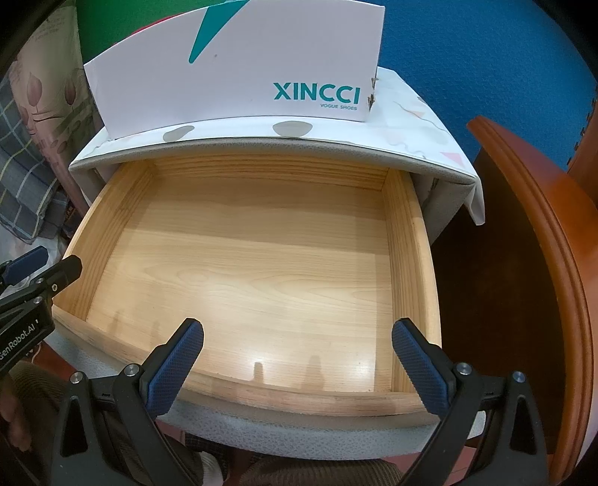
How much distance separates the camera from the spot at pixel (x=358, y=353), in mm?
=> 214 millimeters
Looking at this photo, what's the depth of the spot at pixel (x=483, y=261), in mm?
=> 244 millimeters
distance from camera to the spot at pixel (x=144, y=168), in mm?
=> 311 millimeters
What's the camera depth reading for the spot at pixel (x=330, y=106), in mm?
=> 170 millimeters
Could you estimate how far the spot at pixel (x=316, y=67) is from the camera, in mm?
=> 139 millimeters
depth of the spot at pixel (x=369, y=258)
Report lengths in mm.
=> 271 millimeters
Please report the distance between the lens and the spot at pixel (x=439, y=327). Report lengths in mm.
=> 154 millimeters
